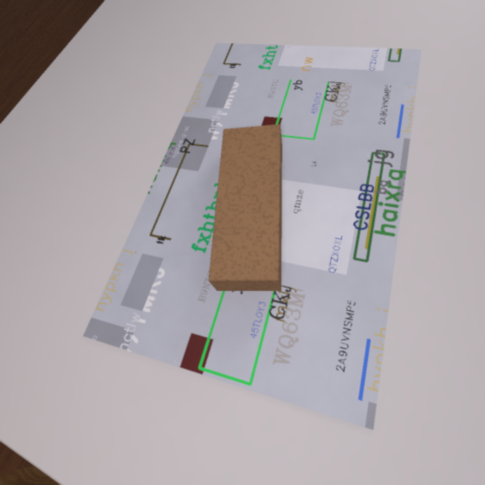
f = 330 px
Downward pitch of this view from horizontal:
64°
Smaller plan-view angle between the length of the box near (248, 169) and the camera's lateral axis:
87°
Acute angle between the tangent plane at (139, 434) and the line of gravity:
90°
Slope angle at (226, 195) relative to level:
0°
